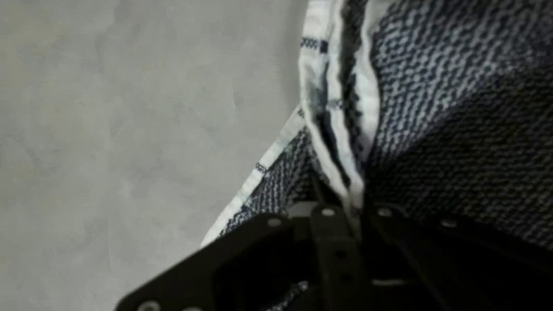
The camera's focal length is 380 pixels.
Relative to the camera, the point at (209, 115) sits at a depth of 23.9 centimetres.
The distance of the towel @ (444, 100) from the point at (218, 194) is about 14.1 centimetres.
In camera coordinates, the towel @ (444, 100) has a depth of 14.6 centimetres.
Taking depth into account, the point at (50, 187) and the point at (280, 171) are 19.4 centimetres apart.
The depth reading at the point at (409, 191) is 15.5 centimetres.
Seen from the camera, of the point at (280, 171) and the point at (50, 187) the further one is the point at (50, 187).
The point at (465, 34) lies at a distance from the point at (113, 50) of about 21.6 centimetres.
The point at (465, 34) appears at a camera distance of 14.1 centimetres.
